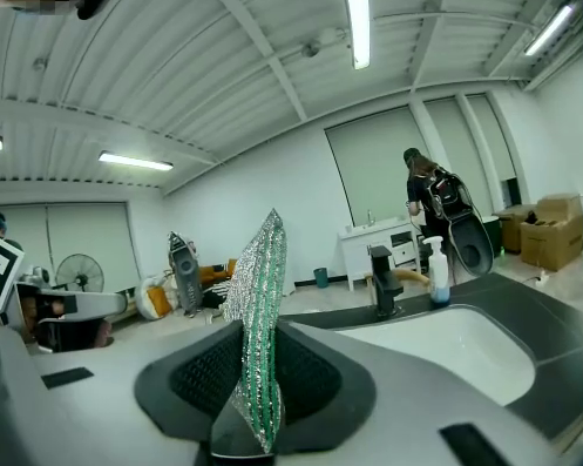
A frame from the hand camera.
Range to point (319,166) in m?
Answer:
2.86 metres
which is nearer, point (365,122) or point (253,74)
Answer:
point (253,74)
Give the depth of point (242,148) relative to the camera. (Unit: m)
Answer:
2.94 metres
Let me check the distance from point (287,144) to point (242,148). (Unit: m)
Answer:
0.83 metres
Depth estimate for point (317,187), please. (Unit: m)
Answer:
2.90 metres
